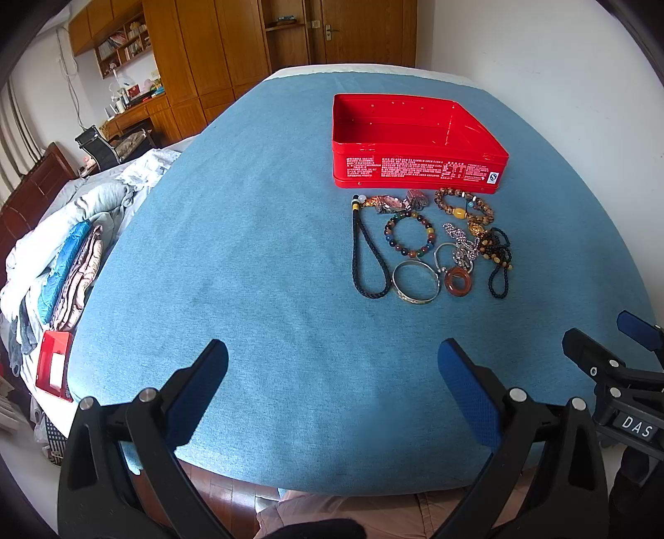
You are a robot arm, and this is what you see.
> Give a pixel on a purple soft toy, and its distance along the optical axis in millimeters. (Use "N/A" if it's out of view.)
N/A
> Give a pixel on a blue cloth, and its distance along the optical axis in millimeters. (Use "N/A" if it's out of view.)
(249, 270), 240 millimeters
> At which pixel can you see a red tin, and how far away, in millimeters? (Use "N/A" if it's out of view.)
(419, 170), 278 millimeters
